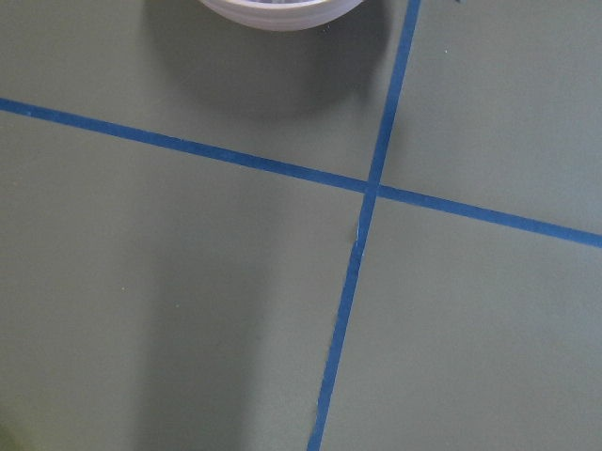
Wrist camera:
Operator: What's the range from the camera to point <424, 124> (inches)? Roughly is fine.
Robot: 14 inches
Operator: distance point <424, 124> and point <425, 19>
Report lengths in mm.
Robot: 89 millimetres
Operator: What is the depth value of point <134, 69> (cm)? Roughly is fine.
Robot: 36 centimetres
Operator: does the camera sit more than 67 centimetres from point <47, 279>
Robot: no
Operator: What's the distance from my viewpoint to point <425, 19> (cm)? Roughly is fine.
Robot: 36 centimetres
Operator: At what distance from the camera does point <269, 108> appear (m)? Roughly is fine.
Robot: 0.36 metres
